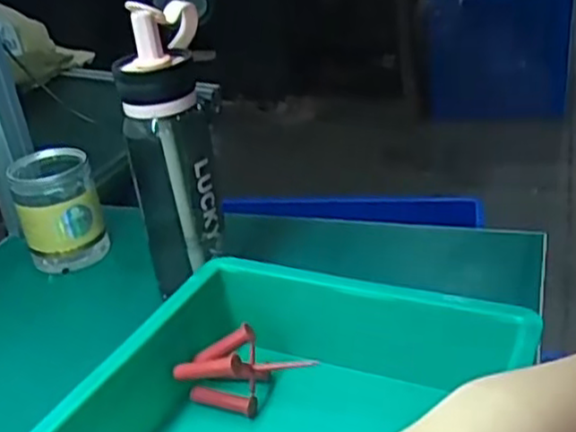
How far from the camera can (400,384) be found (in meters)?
0.541

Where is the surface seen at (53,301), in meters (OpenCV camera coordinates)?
(-0.235, 0.086, 0.713)

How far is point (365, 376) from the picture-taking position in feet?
1.820

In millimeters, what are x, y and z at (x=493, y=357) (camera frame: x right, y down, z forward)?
(142, 98, 497)

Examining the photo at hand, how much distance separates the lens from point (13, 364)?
63.6 cm

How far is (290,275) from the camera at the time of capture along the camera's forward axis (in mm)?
551

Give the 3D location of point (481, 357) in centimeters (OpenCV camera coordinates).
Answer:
(13.6, 9.9, 50.3)

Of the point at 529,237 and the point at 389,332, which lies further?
the point at 529,237

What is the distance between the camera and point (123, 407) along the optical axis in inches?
19.32

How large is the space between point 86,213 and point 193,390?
0.876 ft

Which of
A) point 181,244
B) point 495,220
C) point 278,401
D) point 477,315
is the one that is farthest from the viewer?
point 495,220

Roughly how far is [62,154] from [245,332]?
1.066ft

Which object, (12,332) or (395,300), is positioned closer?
(395,300)

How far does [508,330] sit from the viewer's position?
48.1cm

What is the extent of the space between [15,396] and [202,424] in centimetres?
19.0

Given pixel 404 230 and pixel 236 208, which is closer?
pixel 404 230

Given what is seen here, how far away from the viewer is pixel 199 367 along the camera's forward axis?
520 millimetres

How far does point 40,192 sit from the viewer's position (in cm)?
70.3

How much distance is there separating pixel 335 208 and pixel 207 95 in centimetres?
49.7

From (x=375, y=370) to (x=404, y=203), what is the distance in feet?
3.577

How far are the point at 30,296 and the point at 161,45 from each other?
30.3 cm

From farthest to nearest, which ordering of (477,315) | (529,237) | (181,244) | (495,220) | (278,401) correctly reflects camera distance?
1. (495,220)
2. (529,237)
3. (181,244)
4. (278,401)
5. (477,315)

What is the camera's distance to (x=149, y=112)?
573 mm
